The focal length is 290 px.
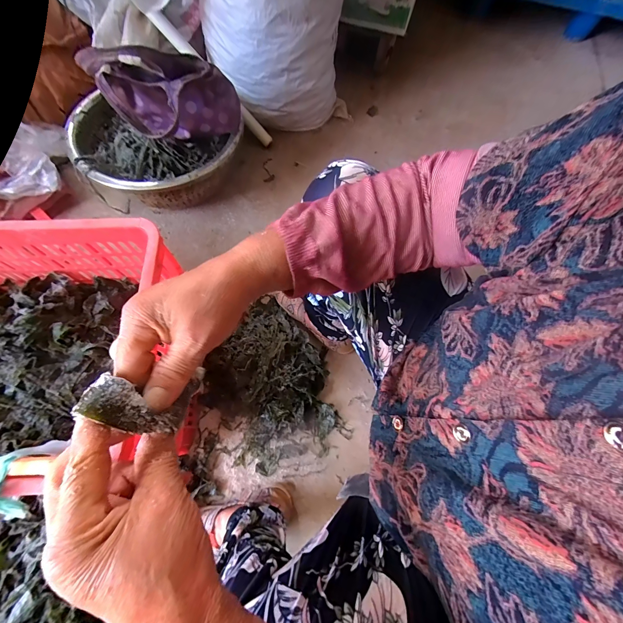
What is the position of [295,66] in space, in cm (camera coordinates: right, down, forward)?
(-4.3, -63.8, 76.2)

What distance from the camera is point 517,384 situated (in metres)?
0.175

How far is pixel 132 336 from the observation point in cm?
17.6

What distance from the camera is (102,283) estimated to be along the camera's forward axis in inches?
22.16

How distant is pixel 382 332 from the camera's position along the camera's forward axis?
36.7cm

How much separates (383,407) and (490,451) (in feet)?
0.429

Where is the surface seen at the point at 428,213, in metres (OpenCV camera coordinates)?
(0.097, -0.082, 0.242)

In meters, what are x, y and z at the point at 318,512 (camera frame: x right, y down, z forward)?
(0.014, 0.384, 0.558)

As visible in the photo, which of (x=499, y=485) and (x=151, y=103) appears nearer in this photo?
(x=499, y=485)

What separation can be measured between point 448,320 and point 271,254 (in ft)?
0.544

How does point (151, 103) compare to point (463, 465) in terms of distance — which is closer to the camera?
point (463, 465)

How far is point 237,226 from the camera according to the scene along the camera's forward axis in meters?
0.815

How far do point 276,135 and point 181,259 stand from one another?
52.2 centimetres

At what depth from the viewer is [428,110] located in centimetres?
105.7

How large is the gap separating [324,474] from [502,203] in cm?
57.0

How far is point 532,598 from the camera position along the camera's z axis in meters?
0.156

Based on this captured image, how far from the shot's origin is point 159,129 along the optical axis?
725mm

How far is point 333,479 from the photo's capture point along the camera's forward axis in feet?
1.914

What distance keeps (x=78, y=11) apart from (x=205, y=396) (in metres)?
1.030

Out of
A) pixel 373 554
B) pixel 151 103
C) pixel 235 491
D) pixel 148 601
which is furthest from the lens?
pixel 151 103

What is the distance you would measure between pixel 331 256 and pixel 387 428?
0.196 m

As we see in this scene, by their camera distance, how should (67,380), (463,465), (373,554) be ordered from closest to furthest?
(463,465) < (373,554) < (67,380)

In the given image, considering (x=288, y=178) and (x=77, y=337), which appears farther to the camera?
(x=288, y=178)
